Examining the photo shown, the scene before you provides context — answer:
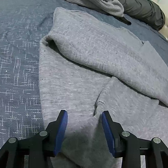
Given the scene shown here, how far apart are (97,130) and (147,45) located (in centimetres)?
44.0

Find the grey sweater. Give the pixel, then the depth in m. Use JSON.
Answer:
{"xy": [76, 87], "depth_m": 0.149}

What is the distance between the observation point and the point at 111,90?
16.6cm

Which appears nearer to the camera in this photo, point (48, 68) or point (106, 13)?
point (48, 68)

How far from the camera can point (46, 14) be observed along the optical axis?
0.259 metres

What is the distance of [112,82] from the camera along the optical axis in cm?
17.5

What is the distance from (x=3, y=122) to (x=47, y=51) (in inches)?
4.75

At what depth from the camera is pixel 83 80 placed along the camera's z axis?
0.529 ft

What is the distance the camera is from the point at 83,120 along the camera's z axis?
12.6 cm

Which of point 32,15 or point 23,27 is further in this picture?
point 32,15

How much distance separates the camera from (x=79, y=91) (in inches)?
5.84

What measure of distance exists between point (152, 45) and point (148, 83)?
461mm

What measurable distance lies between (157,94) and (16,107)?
0.271m

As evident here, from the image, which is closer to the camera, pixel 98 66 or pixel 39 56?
pixel 39 56

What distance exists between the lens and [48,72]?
14.1cm

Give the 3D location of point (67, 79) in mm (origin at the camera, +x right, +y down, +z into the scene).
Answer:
(-23, -6, 150)

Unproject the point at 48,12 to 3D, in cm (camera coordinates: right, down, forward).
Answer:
(-11.2, -22.3, 26.8)

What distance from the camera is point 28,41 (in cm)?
17.3
